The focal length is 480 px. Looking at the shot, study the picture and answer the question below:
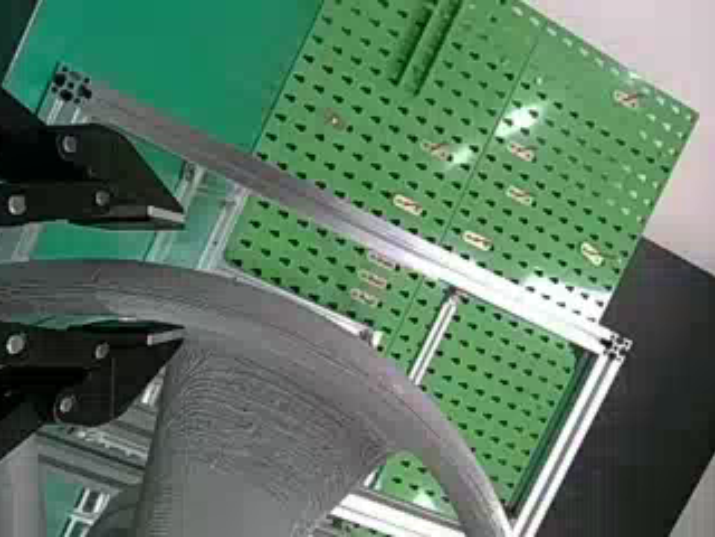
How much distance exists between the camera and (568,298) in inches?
49.44

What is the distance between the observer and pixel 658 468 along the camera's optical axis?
142.0 centimetres

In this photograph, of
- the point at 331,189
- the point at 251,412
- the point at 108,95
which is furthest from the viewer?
the point at 331,189

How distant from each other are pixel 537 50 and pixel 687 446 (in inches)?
49.17

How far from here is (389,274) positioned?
1.192 meters

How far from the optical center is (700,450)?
4.693ft

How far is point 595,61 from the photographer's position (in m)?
1.199

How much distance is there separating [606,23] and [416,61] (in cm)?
60.5

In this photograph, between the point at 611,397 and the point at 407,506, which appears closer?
the point at 407,506

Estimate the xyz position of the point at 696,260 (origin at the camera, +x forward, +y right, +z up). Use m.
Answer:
(1.412, 1.028, 0.024)

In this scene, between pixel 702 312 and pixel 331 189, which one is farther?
pixel 702 312

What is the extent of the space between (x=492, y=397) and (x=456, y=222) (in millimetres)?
471

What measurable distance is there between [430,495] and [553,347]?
0.510 metres

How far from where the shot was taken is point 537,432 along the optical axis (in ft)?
4.210

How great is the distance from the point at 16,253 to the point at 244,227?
0.828m

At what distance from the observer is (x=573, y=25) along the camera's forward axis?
1.291m

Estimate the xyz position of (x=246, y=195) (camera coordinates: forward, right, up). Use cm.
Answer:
(110.7, -24.9, 16.5)

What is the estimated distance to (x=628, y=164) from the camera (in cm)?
123.8

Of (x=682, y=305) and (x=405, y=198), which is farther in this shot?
(x=682, y=305)

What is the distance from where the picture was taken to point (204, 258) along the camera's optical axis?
1097mm

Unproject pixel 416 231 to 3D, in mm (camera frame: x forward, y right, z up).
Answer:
(1188, 148, 91)

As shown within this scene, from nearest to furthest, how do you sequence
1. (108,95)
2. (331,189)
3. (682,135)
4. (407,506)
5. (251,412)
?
(251,412) < (108,95) < (407,506) < (331,189) < (682,135)

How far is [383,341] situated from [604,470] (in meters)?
0.815
